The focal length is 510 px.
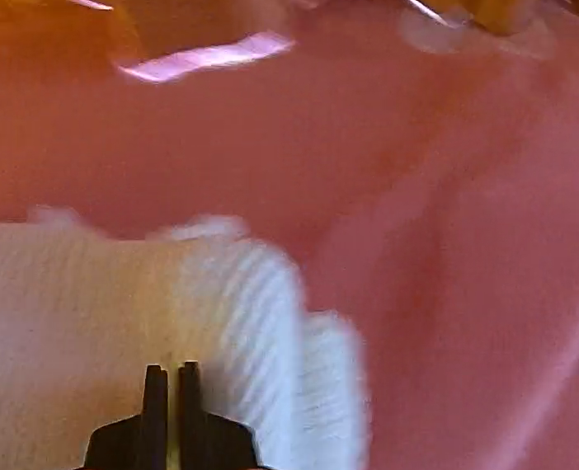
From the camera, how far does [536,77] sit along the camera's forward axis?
27.7cm

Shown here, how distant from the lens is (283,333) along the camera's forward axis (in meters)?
0.14

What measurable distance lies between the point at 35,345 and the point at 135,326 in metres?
0.03

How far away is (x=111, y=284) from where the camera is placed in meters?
0.16

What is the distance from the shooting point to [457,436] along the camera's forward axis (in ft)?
0.58

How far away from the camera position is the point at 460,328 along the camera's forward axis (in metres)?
0.20

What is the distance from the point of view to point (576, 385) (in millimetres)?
187

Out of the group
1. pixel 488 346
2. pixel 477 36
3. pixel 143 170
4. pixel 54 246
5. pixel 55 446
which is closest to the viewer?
pixel 55 446

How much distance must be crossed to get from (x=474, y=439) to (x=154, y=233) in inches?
6.52

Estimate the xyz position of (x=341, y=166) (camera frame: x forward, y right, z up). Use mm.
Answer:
(248, 26, 33)

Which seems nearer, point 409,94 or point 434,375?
point 434,375

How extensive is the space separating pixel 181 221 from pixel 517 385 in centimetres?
16.6

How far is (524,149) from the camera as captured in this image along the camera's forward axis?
0.25 meters

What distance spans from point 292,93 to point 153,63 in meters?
0.09

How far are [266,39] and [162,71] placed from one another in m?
0.07

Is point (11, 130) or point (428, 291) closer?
point (428, 291)

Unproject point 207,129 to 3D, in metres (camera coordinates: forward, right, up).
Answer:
(0.267, -0.043, 0.056)

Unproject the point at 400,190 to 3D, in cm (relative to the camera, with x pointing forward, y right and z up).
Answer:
(23.8, 5.3, 2.1)

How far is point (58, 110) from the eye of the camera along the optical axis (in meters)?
0.28

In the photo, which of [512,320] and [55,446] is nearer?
[55,446]

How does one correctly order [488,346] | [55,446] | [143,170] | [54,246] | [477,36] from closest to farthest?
[55,446] → [54,246] → [488,346] → [143,170] → [477,36]

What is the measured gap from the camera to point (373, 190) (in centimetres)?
23.9
